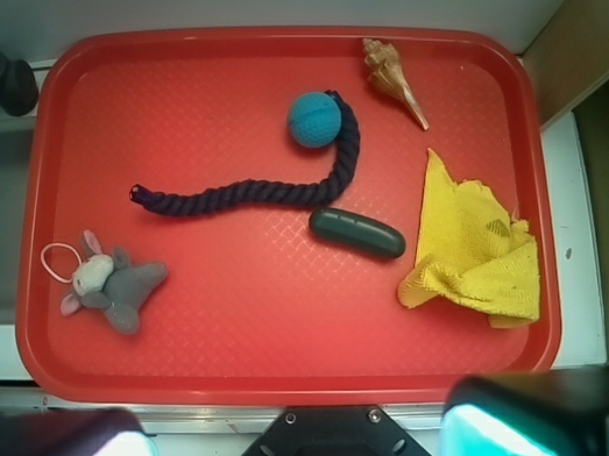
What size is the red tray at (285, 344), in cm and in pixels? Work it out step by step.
Actual size ≈ 40.0 cm
Opposite edges: (26, 216), (549, 216)
Size in the image = 549 - 26 = 523 px
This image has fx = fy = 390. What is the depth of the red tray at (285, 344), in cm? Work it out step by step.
Distance = focal length × actual size / size in the image = 390 × 40.0 / 523 = 29.8 cm
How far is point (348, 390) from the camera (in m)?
0.270
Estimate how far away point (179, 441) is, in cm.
27.9
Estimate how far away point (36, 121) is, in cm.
29.2
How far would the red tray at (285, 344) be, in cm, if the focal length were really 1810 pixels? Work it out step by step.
Distance = focal length × actual size / size in the image = 1810 × 40.0 / 523 = 138.4 cm
